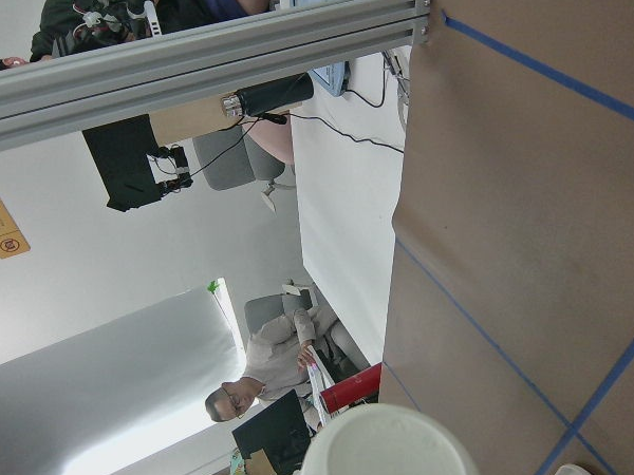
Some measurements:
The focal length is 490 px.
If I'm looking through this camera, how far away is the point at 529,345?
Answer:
24.9 in
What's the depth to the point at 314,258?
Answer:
67.6 in
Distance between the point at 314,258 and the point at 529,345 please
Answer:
44.3 in
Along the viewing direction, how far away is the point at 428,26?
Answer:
22.9 in
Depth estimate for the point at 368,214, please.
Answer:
47.0 in
